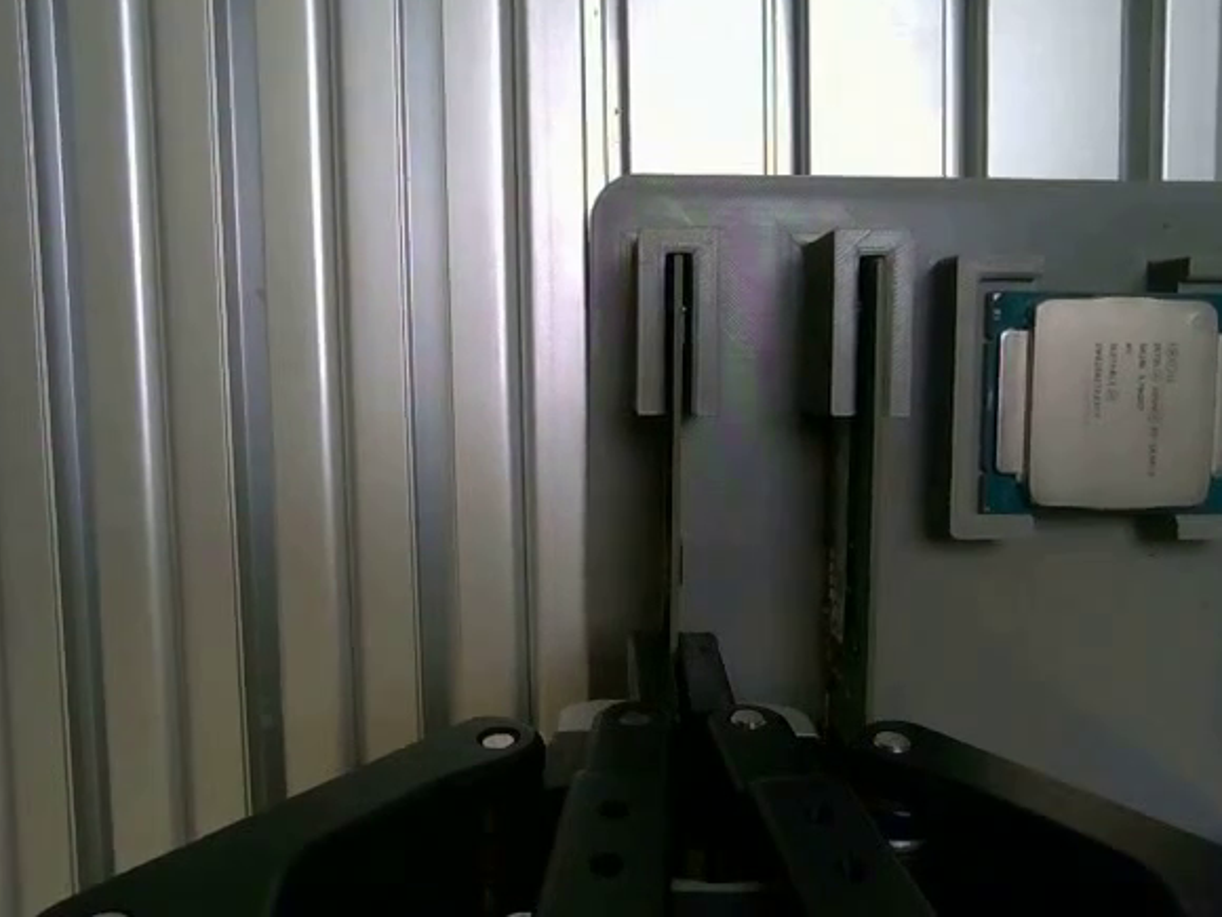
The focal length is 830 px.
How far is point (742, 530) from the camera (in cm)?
18.0
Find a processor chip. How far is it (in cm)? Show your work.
Location: (1109, 405)
Edge pixels: (1111, 508), (1113, 297)
Size in pixels = √((1113 - 1111)² + (508 - 297)²) = 211 px
Actual size ≈ 4.3 cm
Depth = focal length · actual size / size in pixels = 830 · 4.3 / 211 = 16.9 cm
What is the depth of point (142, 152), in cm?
17.9
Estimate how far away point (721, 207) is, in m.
0.177
